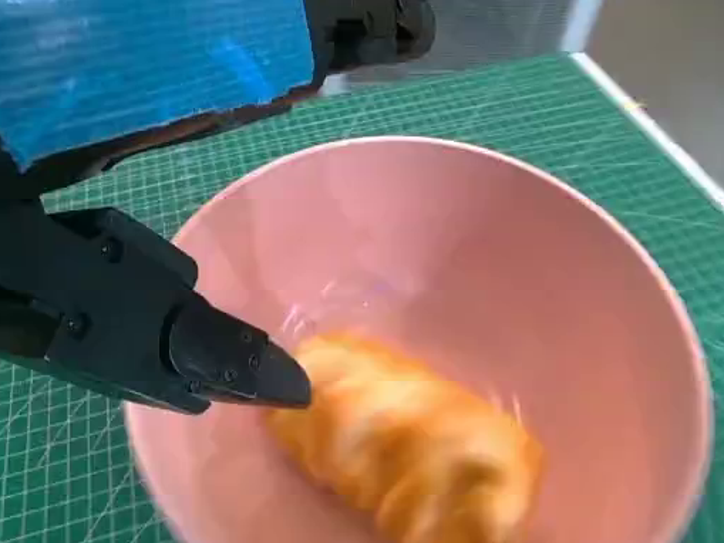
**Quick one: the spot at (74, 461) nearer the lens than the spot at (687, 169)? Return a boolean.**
True

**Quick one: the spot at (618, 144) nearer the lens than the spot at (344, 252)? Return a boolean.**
False

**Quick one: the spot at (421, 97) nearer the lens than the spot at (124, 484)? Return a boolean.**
False

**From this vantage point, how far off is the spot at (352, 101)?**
Approx. 17.5 in

